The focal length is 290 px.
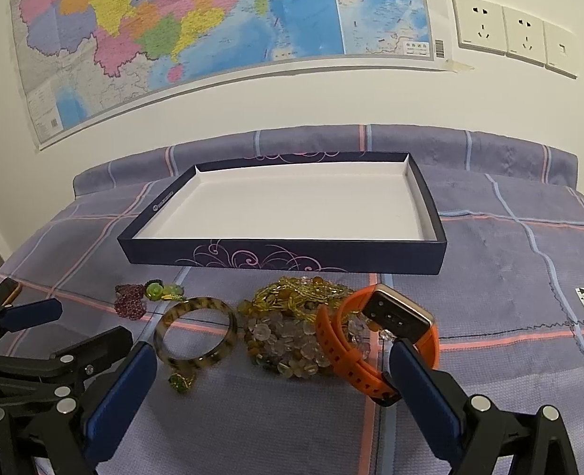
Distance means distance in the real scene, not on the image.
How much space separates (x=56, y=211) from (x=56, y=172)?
0.510 feet

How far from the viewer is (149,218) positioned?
308 millimetres

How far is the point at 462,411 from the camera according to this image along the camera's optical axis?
0.062 m

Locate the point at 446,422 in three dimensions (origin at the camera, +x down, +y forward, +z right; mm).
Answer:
(52, 62, 46)

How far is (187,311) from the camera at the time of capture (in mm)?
209

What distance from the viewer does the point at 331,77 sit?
1.278 ft

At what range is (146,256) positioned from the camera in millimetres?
260

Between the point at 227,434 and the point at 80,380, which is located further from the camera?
the point at 227,434

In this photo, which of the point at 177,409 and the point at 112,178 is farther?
the point at 112,178

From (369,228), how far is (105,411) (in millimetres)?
248

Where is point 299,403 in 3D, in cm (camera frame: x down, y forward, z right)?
(9.0, 14.0, 0.5)

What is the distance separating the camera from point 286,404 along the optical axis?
5.52 inches

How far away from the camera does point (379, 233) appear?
0.843 ft

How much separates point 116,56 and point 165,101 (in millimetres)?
153

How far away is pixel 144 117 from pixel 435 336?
57.2 cm

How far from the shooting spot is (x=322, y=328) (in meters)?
0.141

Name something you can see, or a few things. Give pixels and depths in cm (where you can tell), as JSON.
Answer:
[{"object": "orange-strapped watch", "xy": [382, 340], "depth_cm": 16.7}, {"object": "mottled tortoiseshell bangle", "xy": [196, 337]}]

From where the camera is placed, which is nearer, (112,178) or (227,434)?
(227,434)
